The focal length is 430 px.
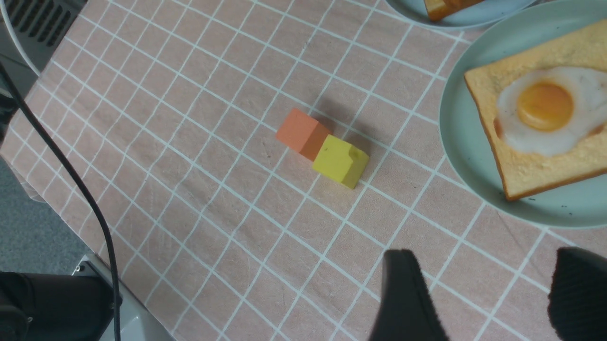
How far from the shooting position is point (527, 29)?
36.9 cm

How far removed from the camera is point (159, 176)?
51.4cm

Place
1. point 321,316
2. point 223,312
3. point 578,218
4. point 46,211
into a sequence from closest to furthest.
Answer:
point 578,218 → point 321,316 → point 223,312 → point 46,211

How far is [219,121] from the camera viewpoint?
0.496m

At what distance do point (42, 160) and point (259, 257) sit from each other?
0.385m

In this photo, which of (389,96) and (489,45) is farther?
(389,96)

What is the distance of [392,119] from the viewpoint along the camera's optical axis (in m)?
0.410

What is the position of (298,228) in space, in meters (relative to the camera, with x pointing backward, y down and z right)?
(-0.424, 0.050, -0.014)

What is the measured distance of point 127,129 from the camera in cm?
55.5

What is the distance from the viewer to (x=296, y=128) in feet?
1.346

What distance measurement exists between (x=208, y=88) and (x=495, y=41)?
1.035ft

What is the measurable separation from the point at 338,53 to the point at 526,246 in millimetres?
258

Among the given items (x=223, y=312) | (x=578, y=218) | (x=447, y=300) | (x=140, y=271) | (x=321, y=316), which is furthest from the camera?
(x=140, y=271)

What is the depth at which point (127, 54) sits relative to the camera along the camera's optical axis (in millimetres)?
590

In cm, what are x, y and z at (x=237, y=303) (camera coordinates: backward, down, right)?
(-43.2, 12.6, -7.6)

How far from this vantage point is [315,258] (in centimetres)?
41.0

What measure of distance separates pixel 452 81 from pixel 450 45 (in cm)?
4.7

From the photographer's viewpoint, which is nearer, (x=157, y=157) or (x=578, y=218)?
(x=578, y=218)

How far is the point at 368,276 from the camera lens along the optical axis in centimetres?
38.4

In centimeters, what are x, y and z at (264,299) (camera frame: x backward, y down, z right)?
(-42.2, 11.9, -4.7)

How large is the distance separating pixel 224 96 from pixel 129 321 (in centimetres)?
27.3

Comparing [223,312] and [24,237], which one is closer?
[223,312]

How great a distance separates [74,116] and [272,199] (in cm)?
35.0
